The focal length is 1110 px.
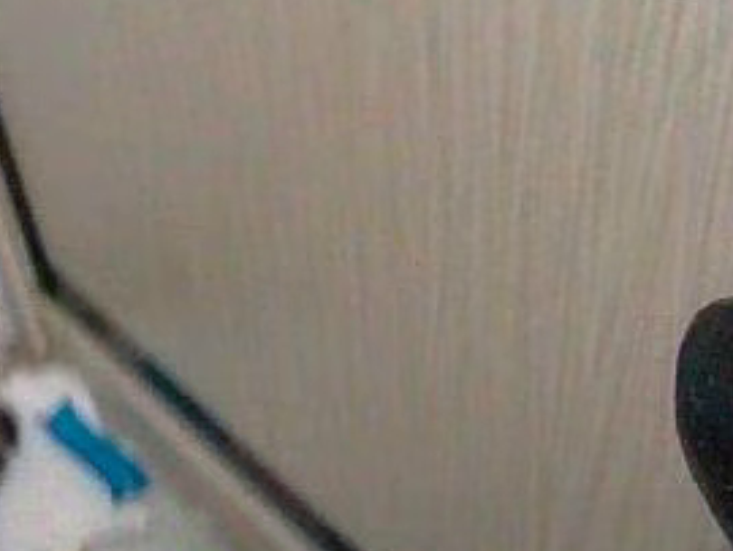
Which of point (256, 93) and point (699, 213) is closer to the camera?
point (699, 213)

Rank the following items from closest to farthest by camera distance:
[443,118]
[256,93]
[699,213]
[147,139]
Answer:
[699,213], [443,118], [256,93], [147,139]

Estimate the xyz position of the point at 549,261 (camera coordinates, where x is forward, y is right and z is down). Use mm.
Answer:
(498, 80, -6)

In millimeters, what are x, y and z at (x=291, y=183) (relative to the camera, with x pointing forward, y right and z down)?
(647, -45, -54)

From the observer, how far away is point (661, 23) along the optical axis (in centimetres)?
38.5

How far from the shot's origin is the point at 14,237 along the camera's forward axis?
3.718 ft

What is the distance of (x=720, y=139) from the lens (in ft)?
1.284

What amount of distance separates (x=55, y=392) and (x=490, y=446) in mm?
695

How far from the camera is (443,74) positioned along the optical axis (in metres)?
0.490

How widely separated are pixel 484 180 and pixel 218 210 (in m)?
0.283

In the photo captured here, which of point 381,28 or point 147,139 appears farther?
point 147,139

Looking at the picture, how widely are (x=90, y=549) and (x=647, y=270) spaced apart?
756mm

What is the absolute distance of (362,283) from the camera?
0.642 metres

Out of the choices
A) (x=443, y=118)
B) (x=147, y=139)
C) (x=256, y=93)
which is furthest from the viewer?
(x=147, y=139)

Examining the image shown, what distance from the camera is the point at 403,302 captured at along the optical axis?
24.27 inches

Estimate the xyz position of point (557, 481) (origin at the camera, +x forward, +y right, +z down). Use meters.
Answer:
(0.587, 0.098, 0.108)

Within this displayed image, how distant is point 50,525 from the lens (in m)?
1.058

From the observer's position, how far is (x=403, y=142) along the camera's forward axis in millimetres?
541

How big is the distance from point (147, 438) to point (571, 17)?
77.9 cm

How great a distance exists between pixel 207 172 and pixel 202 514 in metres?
0.458

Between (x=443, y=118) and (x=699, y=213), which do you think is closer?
(x=699, y=213)

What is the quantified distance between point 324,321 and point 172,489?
461 mm

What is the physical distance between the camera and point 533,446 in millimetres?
586
